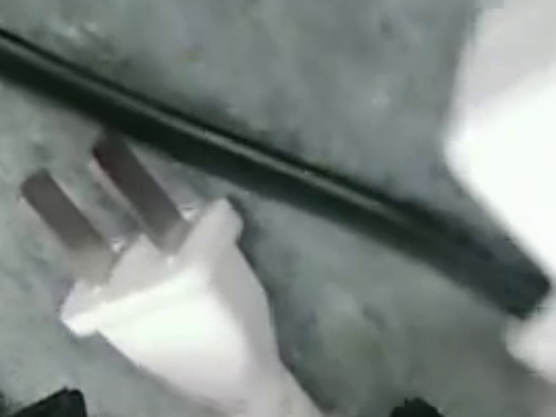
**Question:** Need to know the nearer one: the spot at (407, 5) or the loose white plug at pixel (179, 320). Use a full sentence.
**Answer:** Of the spot at (407, 5) and the loose white plug at pixel (179, 320), the lower depth value goes to the spot at (407, 5).

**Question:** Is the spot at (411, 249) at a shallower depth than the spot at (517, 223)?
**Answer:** no

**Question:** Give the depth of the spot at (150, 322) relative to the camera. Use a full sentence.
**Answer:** The spot at (150, 322) sits 11.3 centimetres from the camera.

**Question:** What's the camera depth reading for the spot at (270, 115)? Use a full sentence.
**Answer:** In this image, the depth of the spot at (270, 115) is roughly 10.0 centimetres.

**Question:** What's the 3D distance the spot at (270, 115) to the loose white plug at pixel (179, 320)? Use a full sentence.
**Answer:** The vector from the spot at (270, 115) to the loose white plug at pixel (179, 320) has a length of 2.8 centimetres.

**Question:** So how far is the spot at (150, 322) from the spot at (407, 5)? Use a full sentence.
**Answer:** Measured in 3D, the distance from the spot at (150, 322) to the spot at (407, 5) is 4.9 centimetres.

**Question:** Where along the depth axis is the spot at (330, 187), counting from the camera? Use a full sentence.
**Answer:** The spot at (330, 187) has a depth from the camera of 10.2 centimetres.

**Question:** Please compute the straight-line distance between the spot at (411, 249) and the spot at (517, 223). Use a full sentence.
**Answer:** The distance separating the spot at (411, 249) and the spot at (517, 223) is roughly 3.0 centimetres.

